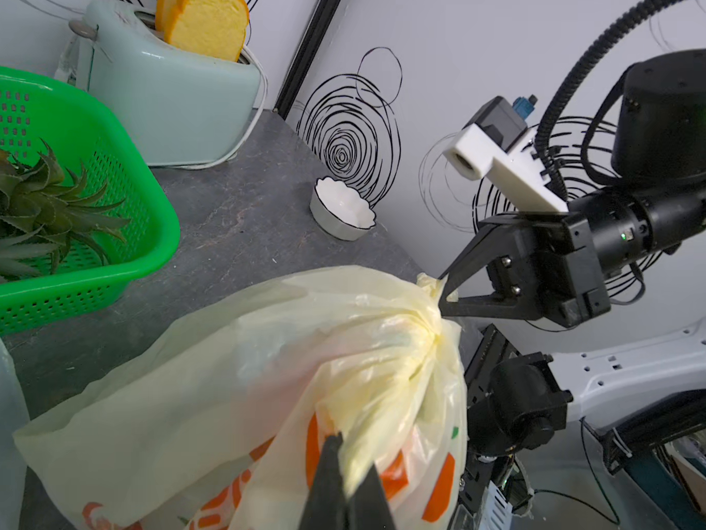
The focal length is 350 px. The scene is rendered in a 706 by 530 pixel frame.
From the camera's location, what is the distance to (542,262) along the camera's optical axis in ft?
0.815

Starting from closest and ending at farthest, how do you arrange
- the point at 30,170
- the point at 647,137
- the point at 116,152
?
1. the point at 647,137
2. the point at 30,170
3. the point at 116,152

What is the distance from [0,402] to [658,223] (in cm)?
46.4

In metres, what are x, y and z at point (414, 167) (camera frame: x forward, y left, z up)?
(0.782, -0.138, 0.206)

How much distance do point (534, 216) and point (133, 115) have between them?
0.458 meters

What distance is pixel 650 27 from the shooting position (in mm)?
539

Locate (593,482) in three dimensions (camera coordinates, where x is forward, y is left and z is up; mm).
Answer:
(611, -406, -342)

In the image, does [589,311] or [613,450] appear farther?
[613,450]

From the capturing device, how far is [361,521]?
6.5 cm

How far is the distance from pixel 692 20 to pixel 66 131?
0.859 m

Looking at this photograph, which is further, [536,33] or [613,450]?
[613,450]

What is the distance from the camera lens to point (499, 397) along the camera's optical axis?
44.3 cm

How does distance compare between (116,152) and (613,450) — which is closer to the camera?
(116,152)

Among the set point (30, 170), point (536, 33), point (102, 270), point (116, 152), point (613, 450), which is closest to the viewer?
point (102, 270)

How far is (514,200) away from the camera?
270mm

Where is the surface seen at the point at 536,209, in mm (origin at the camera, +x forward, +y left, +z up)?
(260, -136, 39)

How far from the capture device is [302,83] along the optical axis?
2.898 feet

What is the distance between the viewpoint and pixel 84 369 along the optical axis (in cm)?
30.1

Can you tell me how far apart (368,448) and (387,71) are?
0.816 m

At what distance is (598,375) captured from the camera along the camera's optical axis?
41.4 cm

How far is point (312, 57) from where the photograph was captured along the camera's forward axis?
33.12 inches

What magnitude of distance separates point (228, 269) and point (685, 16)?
75.0cm

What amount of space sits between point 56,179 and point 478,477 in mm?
561
